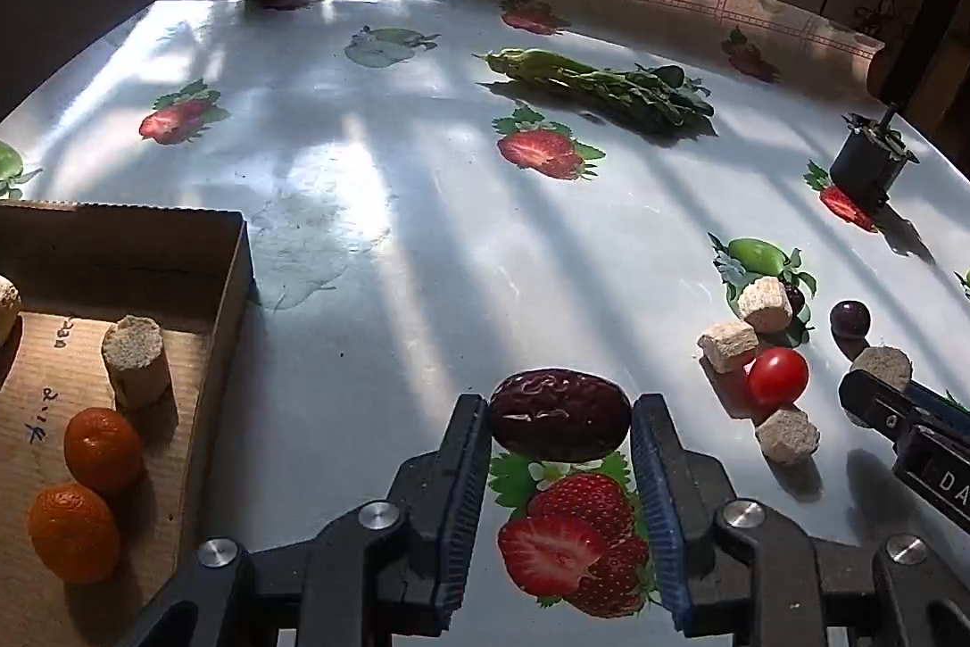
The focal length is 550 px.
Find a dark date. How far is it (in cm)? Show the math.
Position in the image: (551, 415)
Endpoints: (559, 369), (559, 461)
Size in pixels = 461 - 369 = 92 px
Real size ≈ 2.4 cm
Depth = focal length * real size / size in pixels = 550 * 2.4 / 92 = 14.3 cm
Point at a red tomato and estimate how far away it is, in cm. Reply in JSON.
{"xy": [778, 375], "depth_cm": 23.8}
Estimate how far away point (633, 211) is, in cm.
33.8
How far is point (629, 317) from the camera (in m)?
0.274
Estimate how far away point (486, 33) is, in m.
0.495
